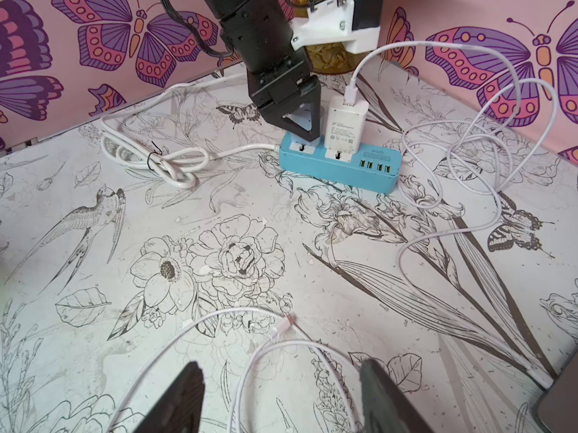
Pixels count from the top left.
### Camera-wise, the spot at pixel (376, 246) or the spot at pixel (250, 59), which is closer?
spot at pixel (250, 59)

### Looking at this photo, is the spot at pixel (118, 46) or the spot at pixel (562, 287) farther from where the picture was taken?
spot at pixel (118, 46)

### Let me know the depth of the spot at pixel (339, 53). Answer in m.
0.513

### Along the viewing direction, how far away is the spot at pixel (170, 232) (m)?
0.340

